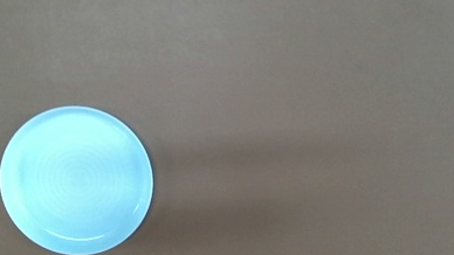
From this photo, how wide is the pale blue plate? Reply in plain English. The real-world width of the pale blue plate is close to 18.6 cm.
